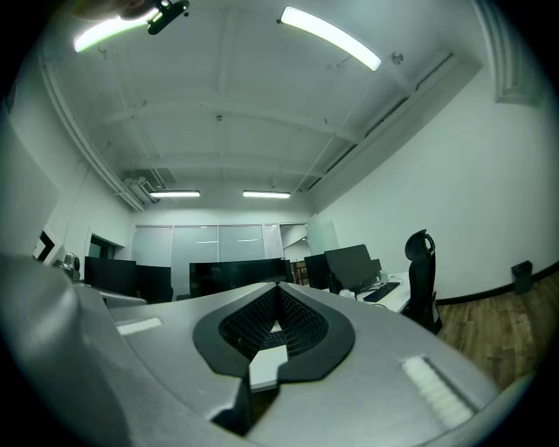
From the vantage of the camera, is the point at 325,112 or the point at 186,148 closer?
the point at 325,112

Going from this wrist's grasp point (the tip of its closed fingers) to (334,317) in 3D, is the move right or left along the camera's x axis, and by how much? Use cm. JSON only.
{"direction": "right", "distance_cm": 3.3}

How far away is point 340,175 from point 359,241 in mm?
1748

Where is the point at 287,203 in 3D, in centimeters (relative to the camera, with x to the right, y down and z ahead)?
(22.7, -46.7, 417.7)

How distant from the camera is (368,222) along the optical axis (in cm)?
234.5

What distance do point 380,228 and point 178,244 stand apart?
4.372 meters

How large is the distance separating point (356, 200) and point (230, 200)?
3233 millimetres

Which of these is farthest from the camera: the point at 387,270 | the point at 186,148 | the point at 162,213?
the point at 162,213

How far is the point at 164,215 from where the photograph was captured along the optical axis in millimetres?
2784

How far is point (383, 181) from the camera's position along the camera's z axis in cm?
200.9

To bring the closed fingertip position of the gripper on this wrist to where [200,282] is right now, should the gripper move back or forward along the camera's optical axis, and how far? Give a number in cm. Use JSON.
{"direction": "forward", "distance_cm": 54.0}

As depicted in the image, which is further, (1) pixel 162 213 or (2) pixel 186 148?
(1) pixel 162 213

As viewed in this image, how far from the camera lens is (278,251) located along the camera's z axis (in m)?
3.470

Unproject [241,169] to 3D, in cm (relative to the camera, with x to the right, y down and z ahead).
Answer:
(-101.8, -126.2, 321.5)

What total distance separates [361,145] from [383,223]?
174.9 centimetres

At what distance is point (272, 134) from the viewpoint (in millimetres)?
2408

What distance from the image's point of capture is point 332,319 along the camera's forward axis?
5.1 centimetres

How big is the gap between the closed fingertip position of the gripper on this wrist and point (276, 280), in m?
0.772

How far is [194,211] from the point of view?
122.12 inches

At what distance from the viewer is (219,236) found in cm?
312.0

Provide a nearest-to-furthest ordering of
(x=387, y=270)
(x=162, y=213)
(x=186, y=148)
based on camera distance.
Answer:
(x=387, y=270)
(x=186, y=148)
(x=162, y=213)

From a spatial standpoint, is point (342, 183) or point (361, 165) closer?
point (361, 165)

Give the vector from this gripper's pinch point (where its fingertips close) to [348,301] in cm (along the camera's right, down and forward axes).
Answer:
(4.7, -0.3, -4.1)

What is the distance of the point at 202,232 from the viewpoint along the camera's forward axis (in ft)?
9.803

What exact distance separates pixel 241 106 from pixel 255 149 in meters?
1.136

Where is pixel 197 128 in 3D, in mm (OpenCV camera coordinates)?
(-1532, -1658, 1906)

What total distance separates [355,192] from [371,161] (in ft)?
2.450
